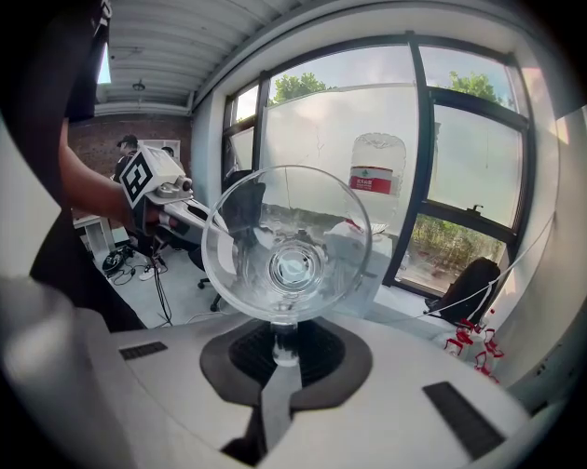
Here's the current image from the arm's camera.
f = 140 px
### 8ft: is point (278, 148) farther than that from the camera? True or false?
False.

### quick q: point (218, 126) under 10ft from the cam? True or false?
True.

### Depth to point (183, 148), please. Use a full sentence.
The distance from the camera to point (183, 148) is 7.3ft.

